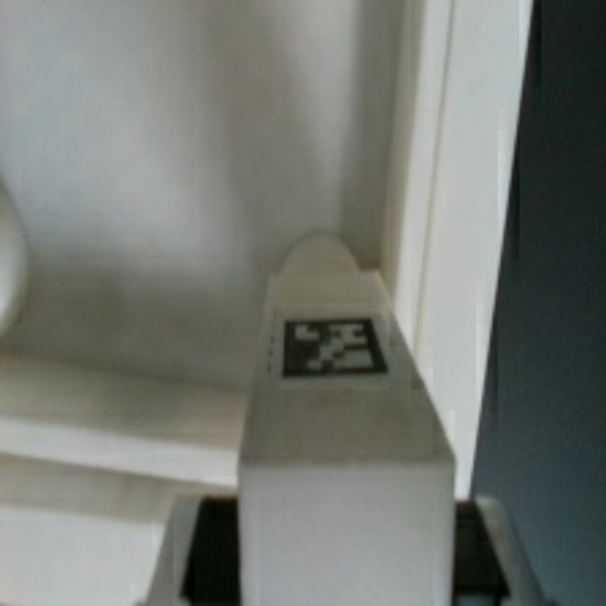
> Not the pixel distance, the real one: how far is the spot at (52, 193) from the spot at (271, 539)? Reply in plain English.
Approximately 11.5cm.
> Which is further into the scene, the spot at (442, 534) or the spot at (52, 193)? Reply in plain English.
The spot at (52, 193) is more distant.
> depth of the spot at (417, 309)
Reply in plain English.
12.5cm from the camera.
